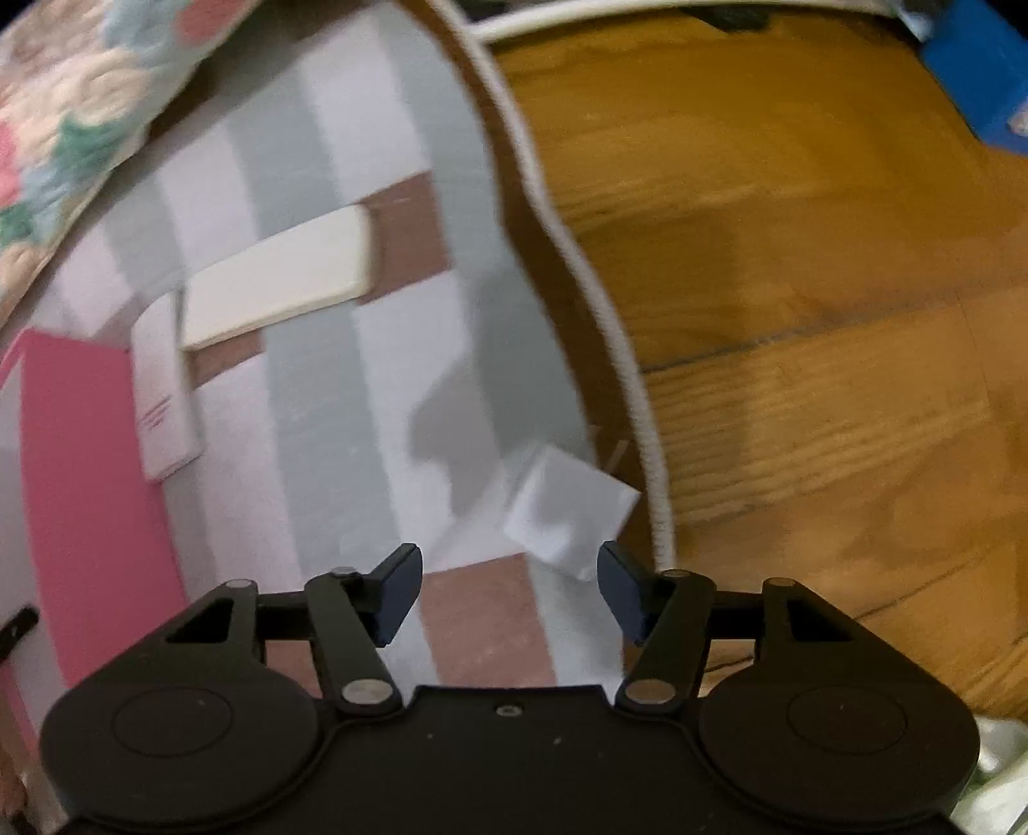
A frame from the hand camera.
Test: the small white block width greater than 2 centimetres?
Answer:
yes
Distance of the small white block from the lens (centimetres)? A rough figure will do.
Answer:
approx. 18 centimetres
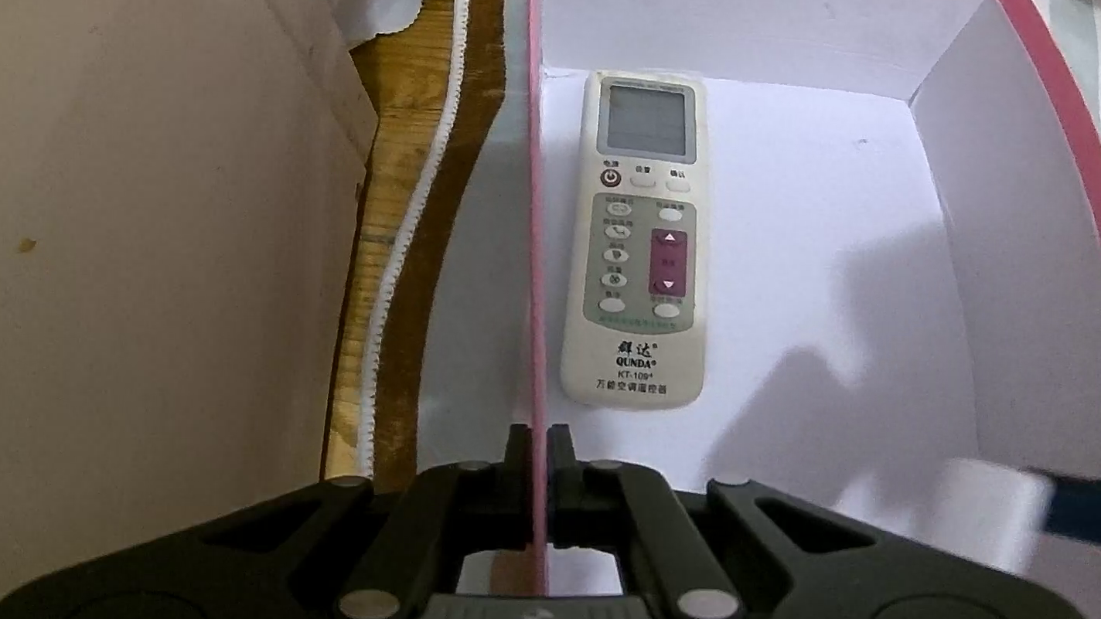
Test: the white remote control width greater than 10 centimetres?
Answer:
no
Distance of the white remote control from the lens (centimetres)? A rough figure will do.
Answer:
approx. 21 centimetres
